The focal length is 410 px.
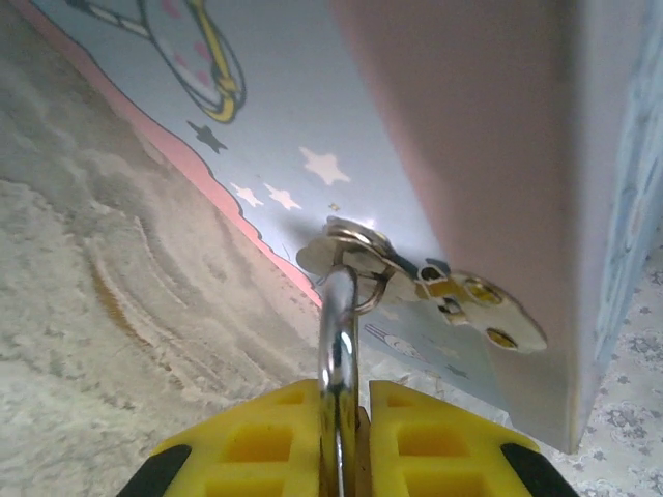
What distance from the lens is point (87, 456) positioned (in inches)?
3.27

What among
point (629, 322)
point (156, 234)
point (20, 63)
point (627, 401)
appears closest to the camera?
point (20, 63)

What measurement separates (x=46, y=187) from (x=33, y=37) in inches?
0.90

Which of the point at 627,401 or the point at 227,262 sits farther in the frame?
the point at 627,401

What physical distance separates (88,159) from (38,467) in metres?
0.059

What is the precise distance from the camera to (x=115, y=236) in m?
0.077

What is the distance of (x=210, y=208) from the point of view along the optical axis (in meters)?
0.091

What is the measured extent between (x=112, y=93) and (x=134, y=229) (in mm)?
25

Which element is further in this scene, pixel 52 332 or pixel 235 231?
pixel 235 231

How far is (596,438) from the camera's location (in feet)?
1.903

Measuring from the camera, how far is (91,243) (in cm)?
7.4

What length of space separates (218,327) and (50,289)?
0.039 meters

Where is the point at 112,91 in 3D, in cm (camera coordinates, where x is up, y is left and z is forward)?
(2.6, 3.7, 6.6)

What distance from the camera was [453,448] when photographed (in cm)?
7.0

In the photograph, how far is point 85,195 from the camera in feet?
0.234

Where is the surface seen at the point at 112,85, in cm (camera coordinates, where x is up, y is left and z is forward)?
(2.6, 3.6, 6.5)

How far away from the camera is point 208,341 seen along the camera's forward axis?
3.93 inches

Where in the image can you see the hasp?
[415, 274]

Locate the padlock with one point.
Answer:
(337, 332)
